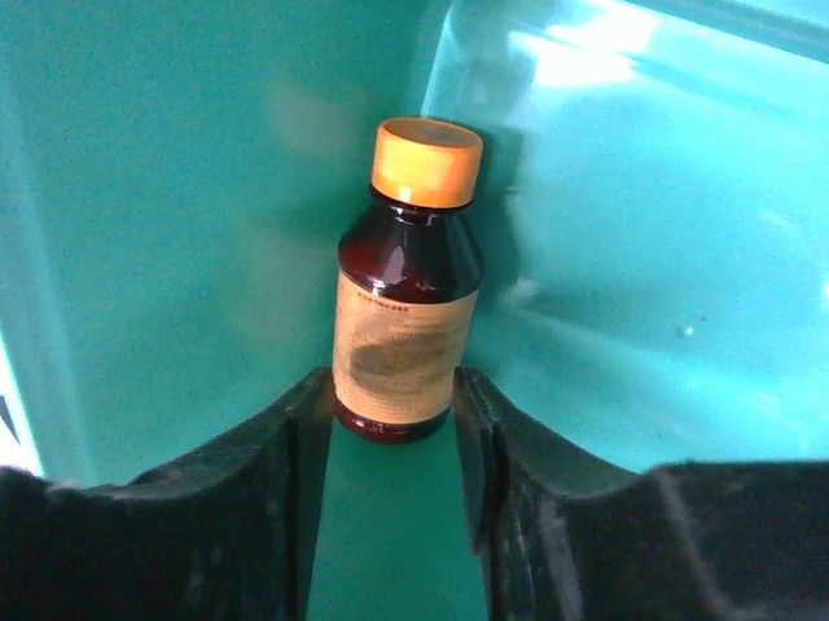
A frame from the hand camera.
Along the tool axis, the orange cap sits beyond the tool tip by 2 centimetres.
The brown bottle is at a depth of 13 centimetres.
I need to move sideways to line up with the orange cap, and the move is 1 centimetre to the right.
